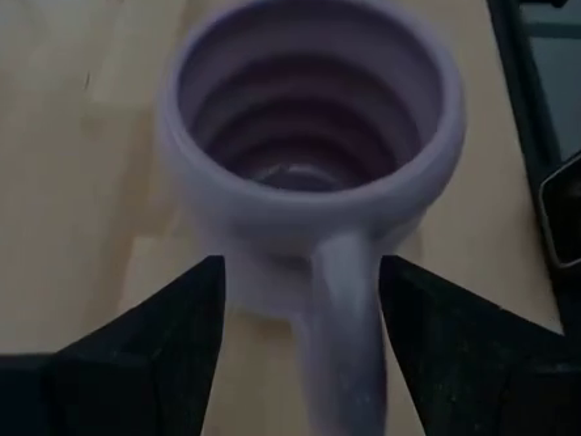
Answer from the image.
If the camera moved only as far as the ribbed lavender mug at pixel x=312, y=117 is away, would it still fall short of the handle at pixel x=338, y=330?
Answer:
no
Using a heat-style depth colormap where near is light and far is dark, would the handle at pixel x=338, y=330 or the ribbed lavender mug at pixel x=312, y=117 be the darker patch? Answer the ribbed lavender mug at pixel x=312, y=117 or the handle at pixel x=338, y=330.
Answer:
the ribbed lavender mug
